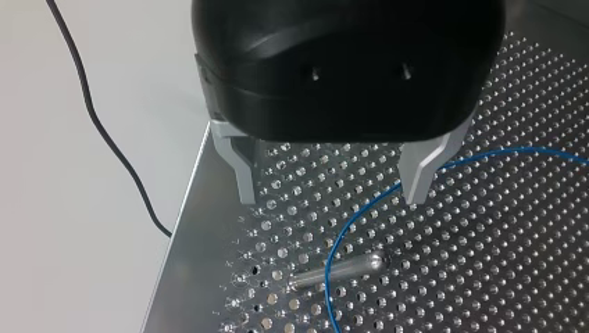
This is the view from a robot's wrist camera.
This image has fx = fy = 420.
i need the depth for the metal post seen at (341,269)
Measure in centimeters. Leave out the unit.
27
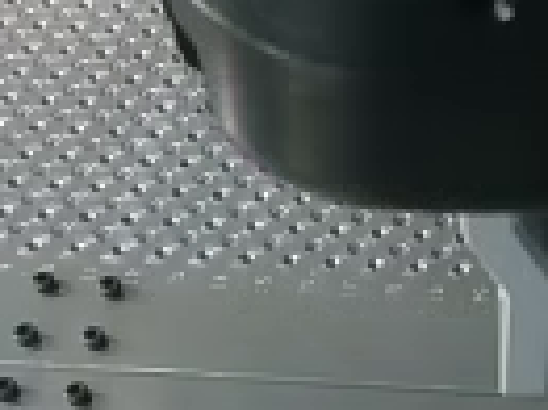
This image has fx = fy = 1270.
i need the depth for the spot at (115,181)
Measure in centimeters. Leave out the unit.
64
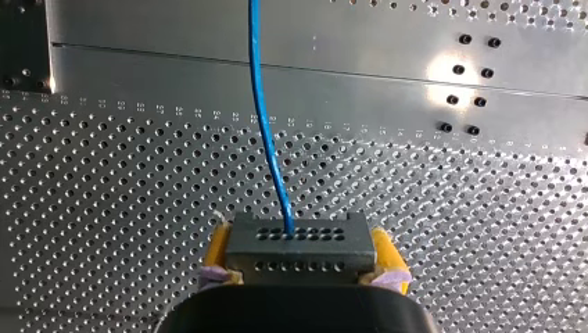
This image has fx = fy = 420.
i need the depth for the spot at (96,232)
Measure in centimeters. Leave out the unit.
49
